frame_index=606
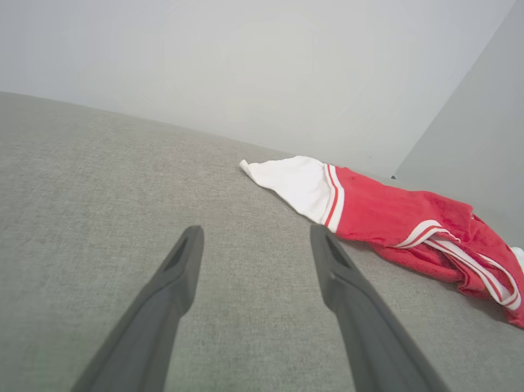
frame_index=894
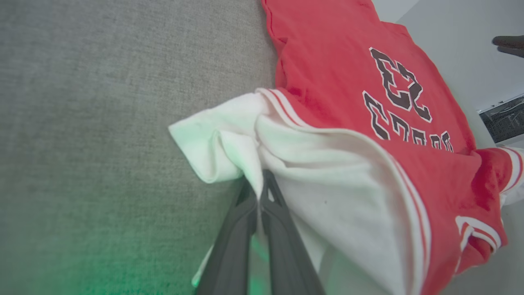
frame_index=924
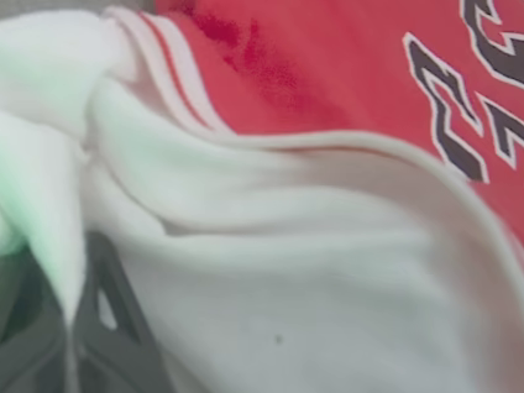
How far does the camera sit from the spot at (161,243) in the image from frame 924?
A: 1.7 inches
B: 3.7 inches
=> B
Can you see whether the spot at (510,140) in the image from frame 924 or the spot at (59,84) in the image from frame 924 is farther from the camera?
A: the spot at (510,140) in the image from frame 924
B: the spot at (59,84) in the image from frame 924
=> A
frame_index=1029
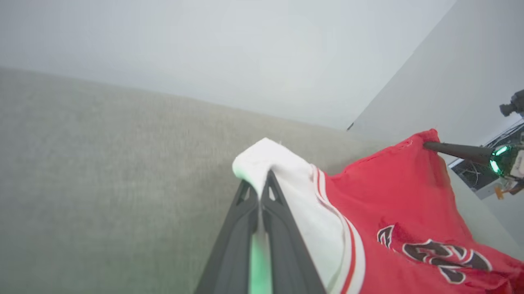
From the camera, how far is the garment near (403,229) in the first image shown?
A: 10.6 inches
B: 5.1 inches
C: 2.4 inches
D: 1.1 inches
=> A
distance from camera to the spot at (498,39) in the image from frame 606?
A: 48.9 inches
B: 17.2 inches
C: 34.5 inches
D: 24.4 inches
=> D
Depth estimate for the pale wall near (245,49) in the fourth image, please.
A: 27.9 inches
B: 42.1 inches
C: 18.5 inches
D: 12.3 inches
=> C
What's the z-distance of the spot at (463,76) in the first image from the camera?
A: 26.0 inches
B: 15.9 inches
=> A
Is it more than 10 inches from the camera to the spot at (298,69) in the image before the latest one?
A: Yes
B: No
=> B
